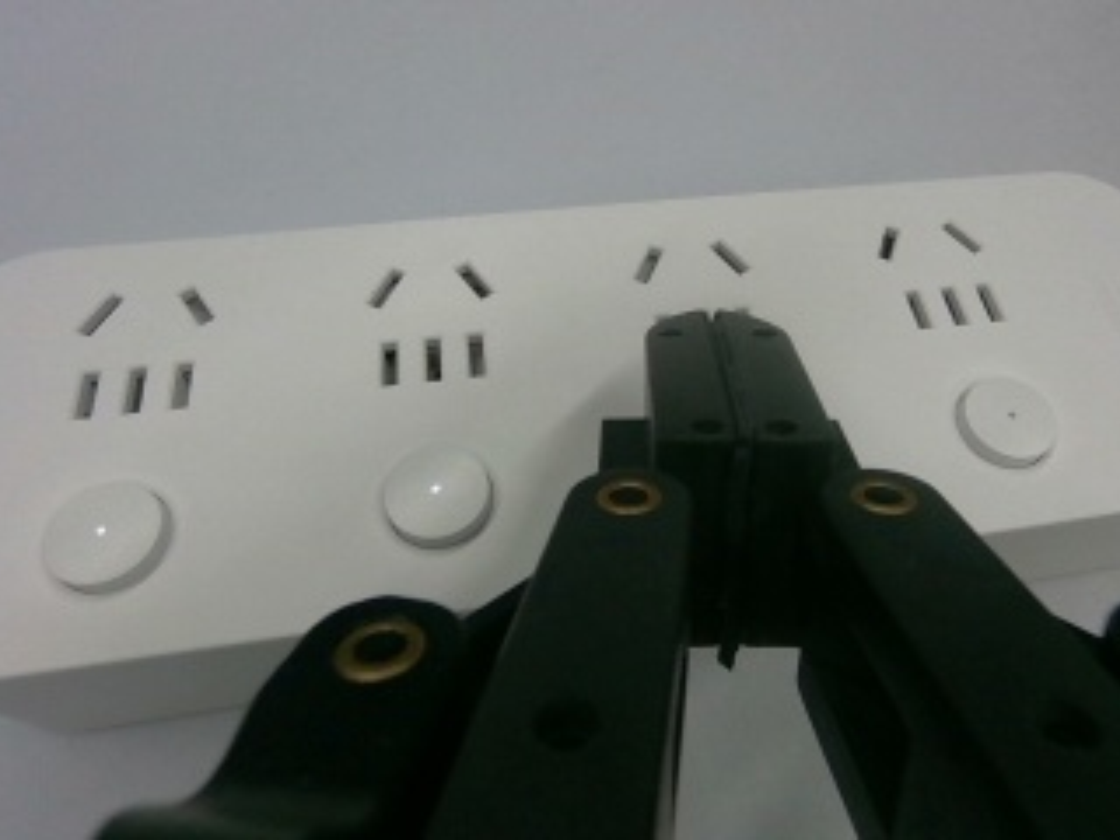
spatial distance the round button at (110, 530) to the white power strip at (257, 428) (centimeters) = 2
